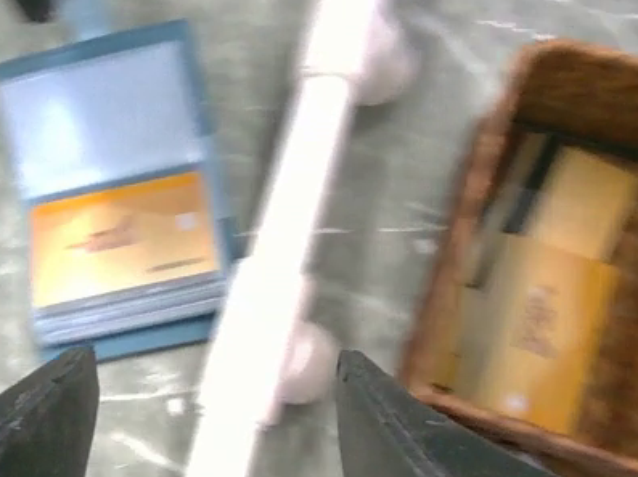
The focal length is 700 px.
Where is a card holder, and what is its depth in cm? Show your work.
Pixel: (100, 101)
Edge pixels: (90, 39), (147, 350)
Size in the image = √((147 − 90)² + (350 − 39)²) = 316 px
Real size ≈ 15.2 cm
Depth = focal length × real size ÷ size in the image = 700 × 15.2 ÷ 316 = 33.7 cm
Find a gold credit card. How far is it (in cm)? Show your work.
Pixel: (124, 238)
Edge pixels: (31, 257), (212, 219)
Size in the image = √((212 − 31)² + (257 − 219)²) = 185 px
Real size ≈ 8.8 cm
Depth = focal length × real size ÷ size in the image = 700 × 8.8 ÷ 185 = 33.3 cm
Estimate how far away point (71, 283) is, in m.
0.323
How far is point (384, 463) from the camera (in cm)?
9.7
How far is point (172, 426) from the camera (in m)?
0.331
